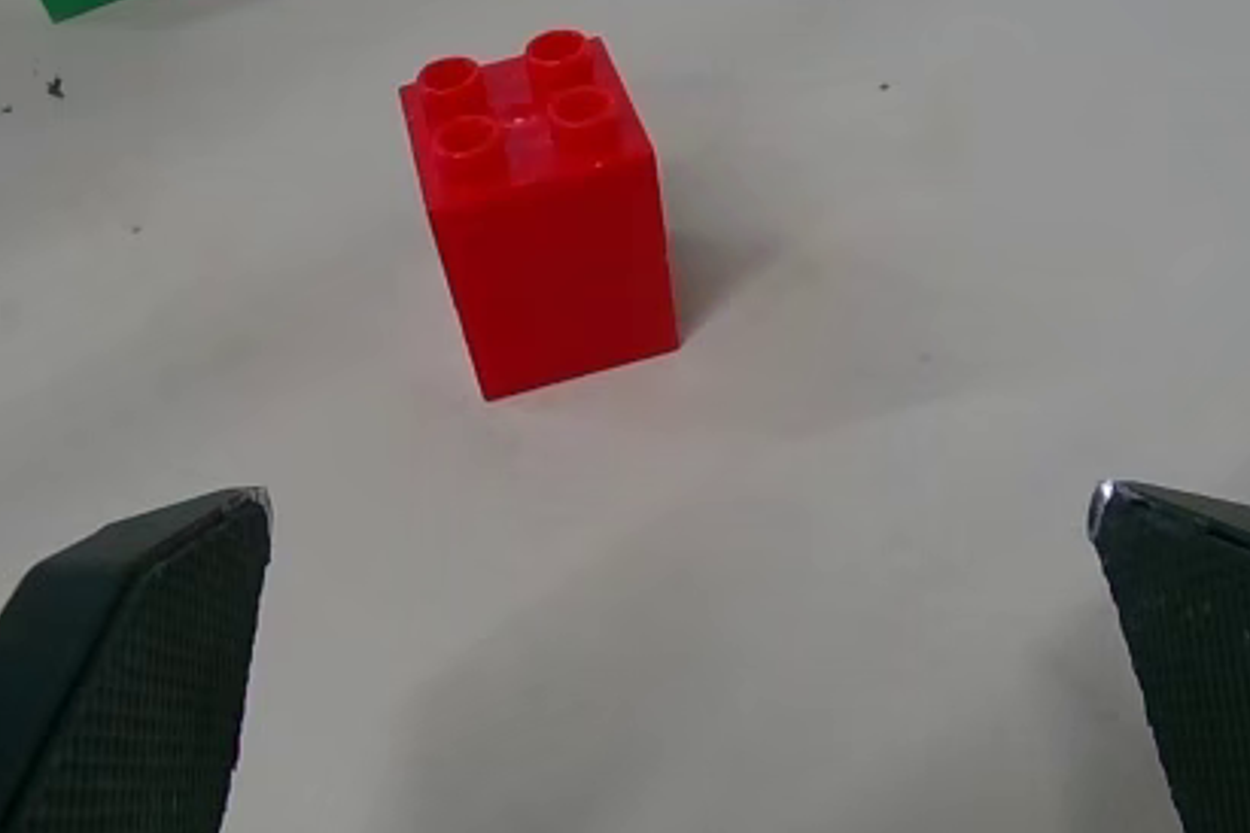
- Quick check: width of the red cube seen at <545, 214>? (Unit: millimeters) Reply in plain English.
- About 30 mm across.
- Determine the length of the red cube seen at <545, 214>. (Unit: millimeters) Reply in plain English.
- close to 46 mm
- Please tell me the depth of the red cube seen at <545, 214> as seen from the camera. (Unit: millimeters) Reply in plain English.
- About 156 mm from the camera.
